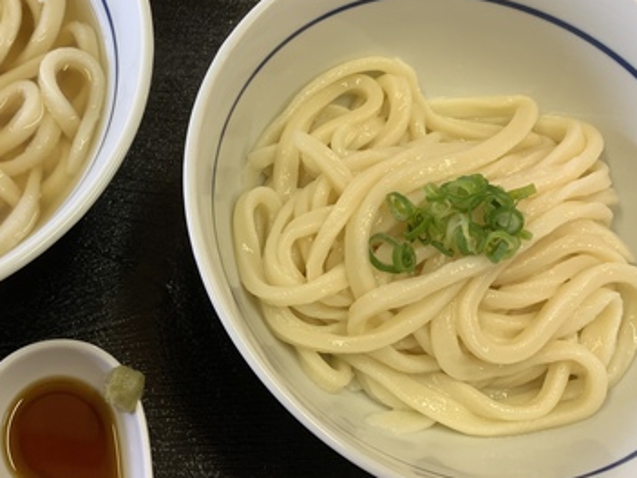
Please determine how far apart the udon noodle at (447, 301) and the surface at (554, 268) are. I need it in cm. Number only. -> 4.8
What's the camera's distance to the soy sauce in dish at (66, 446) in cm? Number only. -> 42.5
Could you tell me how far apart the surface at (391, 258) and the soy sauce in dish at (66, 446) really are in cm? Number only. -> 14.2
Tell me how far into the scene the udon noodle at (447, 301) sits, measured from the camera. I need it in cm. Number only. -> 43.1
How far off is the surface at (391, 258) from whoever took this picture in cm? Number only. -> 43.6
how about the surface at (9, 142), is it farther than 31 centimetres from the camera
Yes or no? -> yes
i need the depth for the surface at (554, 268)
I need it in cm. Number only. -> 44.5
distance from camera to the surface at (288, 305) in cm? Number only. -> 42.4
